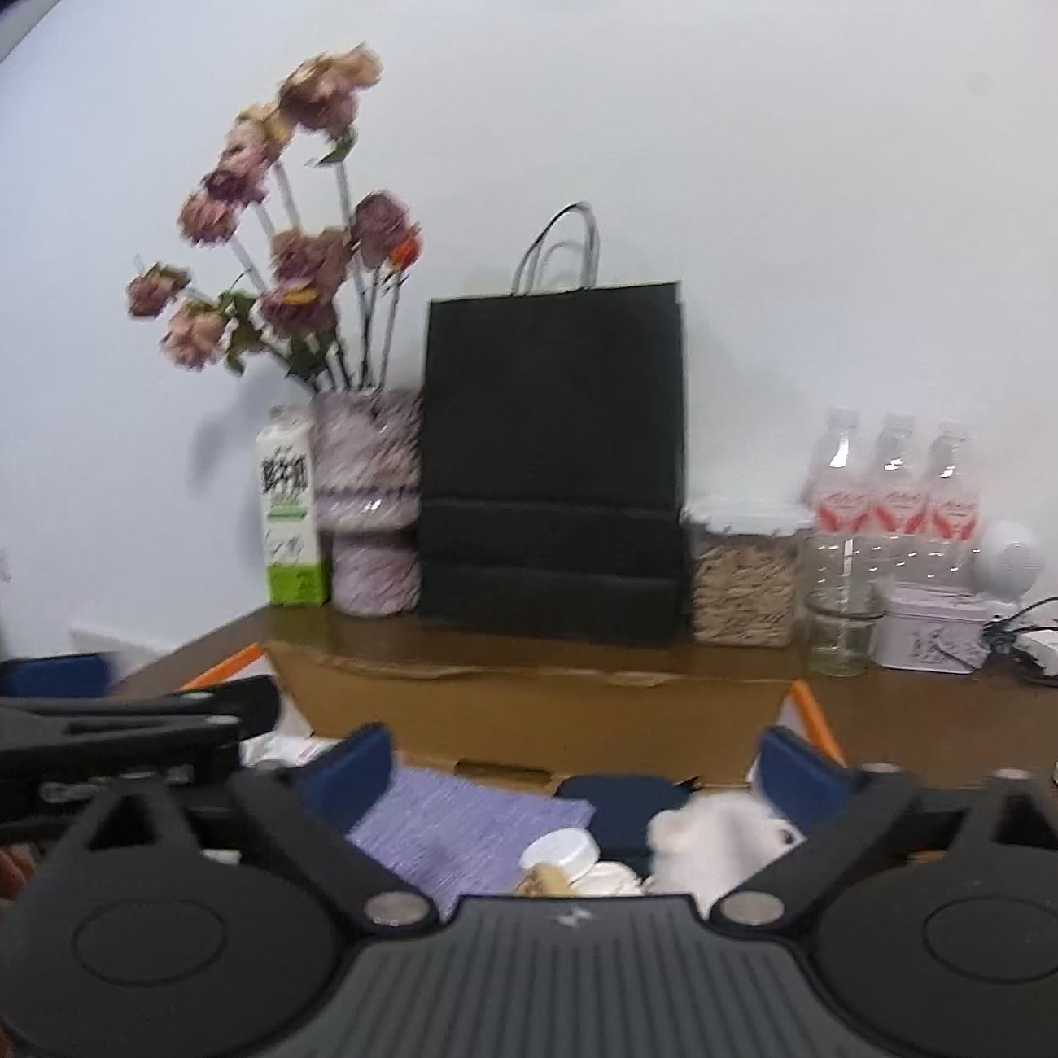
- If the rule is 'grab the grain jar unless it is closer to the camera than the white lid', should the grain jar be grabbed?
1) yes 2) no
- 1
- Suppose two copies of the grain jar slid sideways at the same speed in opposite directions. Which way, right or left, is the one that exits the photo first going?
1) right 2) left
- 1
- After a vertical flip (top swapped with bottom), which half of the image would the grain jar be in, right or left?
1) right 2) left
- 1
